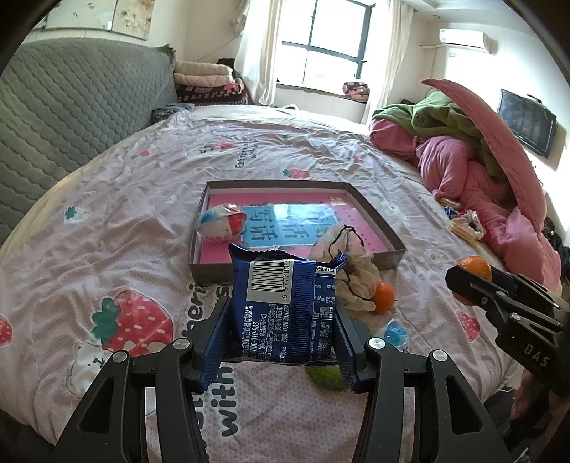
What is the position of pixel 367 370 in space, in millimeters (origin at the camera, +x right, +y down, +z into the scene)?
(30, 45, 65)

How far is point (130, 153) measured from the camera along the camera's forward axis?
532 millimetres

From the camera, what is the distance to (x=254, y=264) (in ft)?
0.365

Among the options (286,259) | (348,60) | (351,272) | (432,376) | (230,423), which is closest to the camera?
(432,376)

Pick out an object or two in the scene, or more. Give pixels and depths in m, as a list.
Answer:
- shallow box (367, 210): 0.400 m
- blue snack packet (285, 306): 0.102 m
- wrapped egg (223, 223): 0.286 m

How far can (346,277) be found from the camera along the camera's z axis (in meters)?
0.224

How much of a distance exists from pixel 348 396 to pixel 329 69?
12.644 ft

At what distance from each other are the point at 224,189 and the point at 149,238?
181 millimetres

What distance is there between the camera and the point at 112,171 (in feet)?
1.452

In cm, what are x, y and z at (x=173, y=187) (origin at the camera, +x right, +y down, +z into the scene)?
(-22.6, -12.0, 41.1)

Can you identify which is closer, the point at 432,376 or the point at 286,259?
the point at 432,376

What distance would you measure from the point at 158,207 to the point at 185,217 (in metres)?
0.061

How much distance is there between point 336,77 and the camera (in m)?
2.677

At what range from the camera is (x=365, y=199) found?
407 millimetres

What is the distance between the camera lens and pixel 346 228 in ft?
0.861

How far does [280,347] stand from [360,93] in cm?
331.3

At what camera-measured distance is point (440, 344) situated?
210mm

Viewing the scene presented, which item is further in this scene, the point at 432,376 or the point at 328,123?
the point at 328,123
